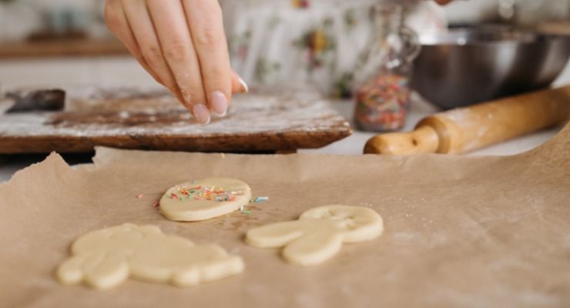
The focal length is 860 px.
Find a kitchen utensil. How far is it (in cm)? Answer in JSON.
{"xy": [35, 100], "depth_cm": 79.5}
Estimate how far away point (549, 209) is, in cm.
60.7
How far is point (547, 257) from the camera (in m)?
0.551
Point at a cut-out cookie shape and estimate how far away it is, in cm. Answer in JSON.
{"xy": [143, 259], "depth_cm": 54.9}
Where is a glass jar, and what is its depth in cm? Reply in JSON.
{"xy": [386, 72], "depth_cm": 85.4}
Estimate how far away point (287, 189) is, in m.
0.658
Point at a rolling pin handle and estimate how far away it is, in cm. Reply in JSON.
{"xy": [404, 142], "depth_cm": 71.0}
